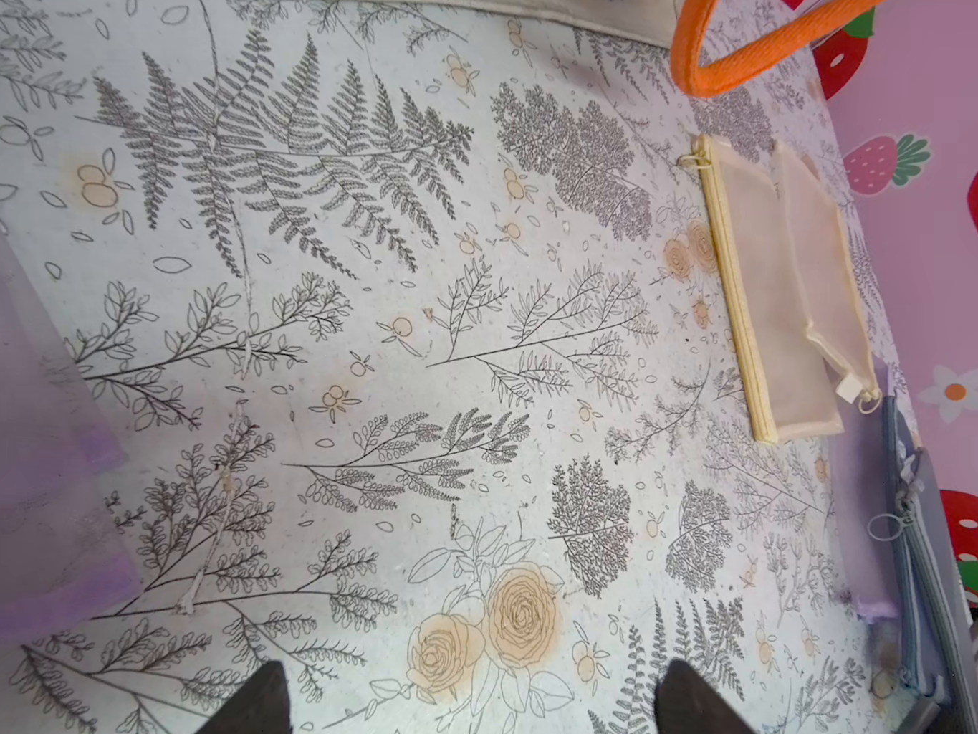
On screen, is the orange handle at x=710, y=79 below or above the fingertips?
above

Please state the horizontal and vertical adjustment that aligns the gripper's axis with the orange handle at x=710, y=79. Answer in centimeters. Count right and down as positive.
(+11.7, -11.6)

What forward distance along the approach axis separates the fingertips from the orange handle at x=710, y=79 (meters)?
0.228

